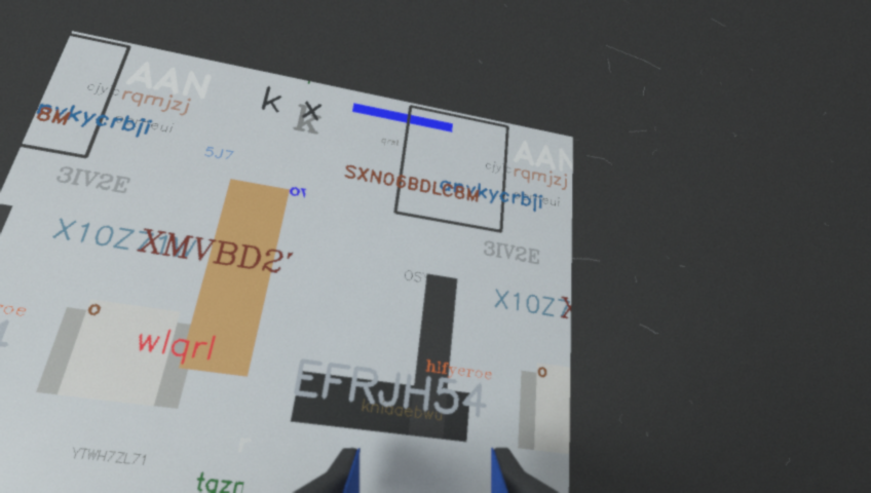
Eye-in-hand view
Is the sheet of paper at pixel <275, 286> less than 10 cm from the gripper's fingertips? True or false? True
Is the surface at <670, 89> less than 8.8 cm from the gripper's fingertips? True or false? False
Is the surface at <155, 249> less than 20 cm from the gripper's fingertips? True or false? True
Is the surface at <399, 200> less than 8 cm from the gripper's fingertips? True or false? False
